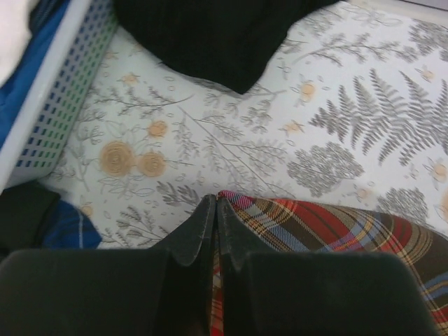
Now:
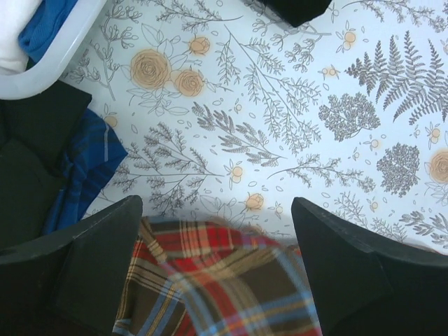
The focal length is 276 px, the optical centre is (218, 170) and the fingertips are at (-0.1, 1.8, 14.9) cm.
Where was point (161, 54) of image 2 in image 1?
[124, 143]
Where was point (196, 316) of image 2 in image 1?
out of view
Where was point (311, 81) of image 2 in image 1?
[273, 140]
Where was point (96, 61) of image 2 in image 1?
[71, 160]
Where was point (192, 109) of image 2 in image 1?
[157, 188]
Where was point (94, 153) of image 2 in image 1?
[69, 243]
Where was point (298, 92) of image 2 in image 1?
[261, 153]
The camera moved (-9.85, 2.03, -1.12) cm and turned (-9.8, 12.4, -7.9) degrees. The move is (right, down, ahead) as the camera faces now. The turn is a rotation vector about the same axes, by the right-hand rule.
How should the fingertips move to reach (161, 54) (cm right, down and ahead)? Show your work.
Match in image 1: (124, 143)
Lens distortion: small
Corrected for the turn = (124, 143) rotated by (9.8, -12.4, 7.9) degrees = (55, 69)
Disparity in x = 55 - 161 = -106 px
Pixels from centre = 55 - 218 = -163 px
Depth = (focal length × move right - pixels from centre × move ahead) / disparity = (276 × (-9.85) - (-163) × (-1.12)) / (-106) = (-2718.6 - 182.56) / (-106) = -2901.16 / (-106) = 27.4 cm
Right of the camera ≈ -5.7 cm
Down from the camera ≈ -11.7 cm
From the fingertips = (right, down, depth) - fingertips = (-5.7, -11.7, 27.4) - (-0.1, 1.8, 14.9) = (-5.6, -13.5, 12.5) cm
Between the fingers? no
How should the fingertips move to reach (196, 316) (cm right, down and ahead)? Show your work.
Match in image 1: out of view, so can't triangulate
Depth ≈ 26.0 cm
Right of the camera = (x - centre x) × depth / focal length = (196 - 218) × 26.0 / 276 = -2.1 cm
Down from the camera = (y - centre y) × depth / focal length = (316 - 170) × 26.0 / 276 = 13.8 cm
From the fingertips = (right, down, depth) - fingertips = (-2.1, 13.8, 26.0) - (-0.1, 1.8, 14.9) = (-2.0, 12.0, 11.1) cm
Between the fingers? no
